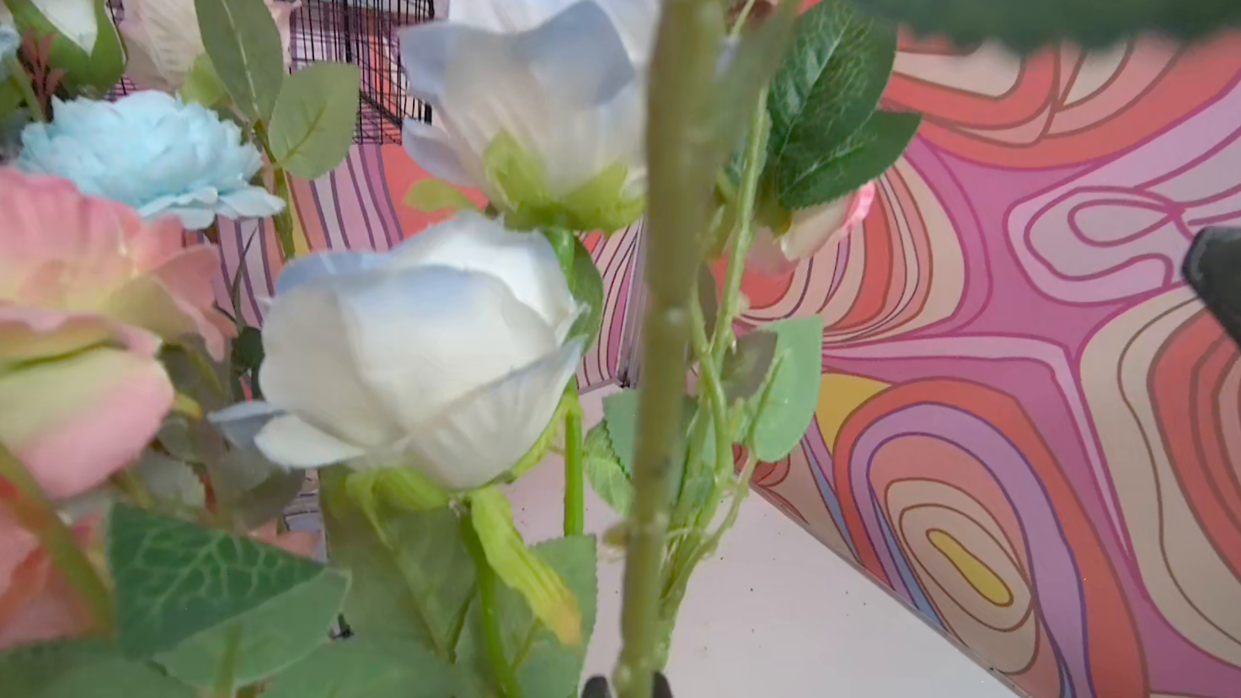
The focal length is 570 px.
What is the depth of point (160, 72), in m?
0.260
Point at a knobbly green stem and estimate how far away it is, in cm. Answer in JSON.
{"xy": [10, 480], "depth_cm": 8.6}
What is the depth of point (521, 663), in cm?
14.1
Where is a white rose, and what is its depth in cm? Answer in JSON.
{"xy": [419, 346], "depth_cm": 10.3}
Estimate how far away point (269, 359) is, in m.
0.107
